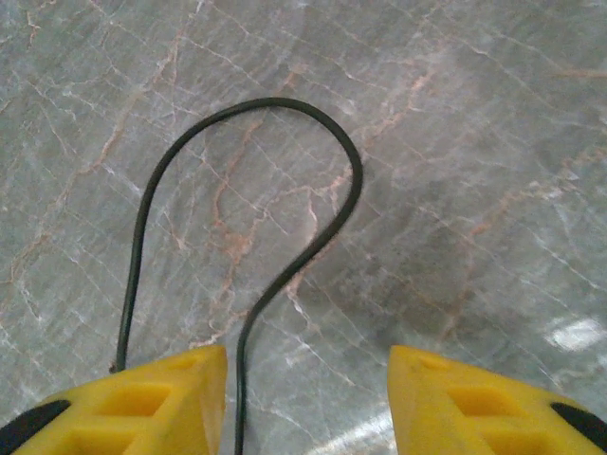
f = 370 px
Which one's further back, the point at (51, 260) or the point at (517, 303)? the point at (51, 260)
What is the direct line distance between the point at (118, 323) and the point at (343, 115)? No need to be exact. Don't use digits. one hundred twenty-seven millimetres
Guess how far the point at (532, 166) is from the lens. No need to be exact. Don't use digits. one hundred fifteen millimetres
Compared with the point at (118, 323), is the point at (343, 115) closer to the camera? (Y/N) Y
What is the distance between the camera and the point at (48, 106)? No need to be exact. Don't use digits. one hundred sixty-two millimetres
